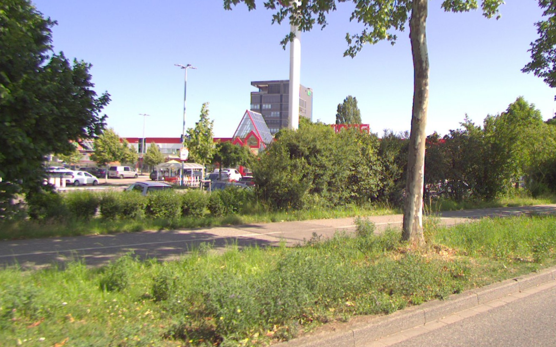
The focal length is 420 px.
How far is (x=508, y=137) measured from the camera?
22.1 metres

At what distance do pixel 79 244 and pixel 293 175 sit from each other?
694 cm

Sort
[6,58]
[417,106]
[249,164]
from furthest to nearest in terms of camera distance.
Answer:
1. [249,164]
2. [6,58]
3. [417,106]

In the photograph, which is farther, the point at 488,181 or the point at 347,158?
the point at 488,181

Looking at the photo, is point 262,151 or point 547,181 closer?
point 262,151

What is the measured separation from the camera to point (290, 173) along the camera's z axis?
46.1 feet

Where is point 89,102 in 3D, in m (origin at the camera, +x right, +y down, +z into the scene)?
(-4.64, -1.68, 10.82)

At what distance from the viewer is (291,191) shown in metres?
13.7

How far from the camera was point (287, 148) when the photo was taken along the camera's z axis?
14.5m

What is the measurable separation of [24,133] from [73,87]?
6.48 ft

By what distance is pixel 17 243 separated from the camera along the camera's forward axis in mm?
8493

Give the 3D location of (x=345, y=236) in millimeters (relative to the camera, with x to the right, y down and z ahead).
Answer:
(1427, 1274, 8694)

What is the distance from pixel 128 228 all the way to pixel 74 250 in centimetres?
271

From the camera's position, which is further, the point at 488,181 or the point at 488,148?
the point at 488,181

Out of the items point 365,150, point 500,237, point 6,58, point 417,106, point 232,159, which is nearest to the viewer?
point 417,106

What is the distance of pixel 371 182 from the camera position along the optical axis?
1547cm

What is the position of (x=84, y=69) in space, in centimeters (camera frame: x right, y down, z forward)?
(-554, -289, 1266)

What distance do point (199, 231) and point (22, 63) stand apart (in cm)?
520

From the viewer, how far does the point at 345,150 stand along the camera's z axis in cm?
1489

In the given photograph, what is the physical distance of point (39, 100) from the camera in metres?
9.44

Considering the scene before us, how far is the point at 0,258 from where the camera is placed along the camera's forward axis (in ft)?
23.1

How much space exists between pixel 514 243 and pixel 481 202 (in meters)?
14.8

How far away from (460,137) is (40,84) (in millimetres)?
17743
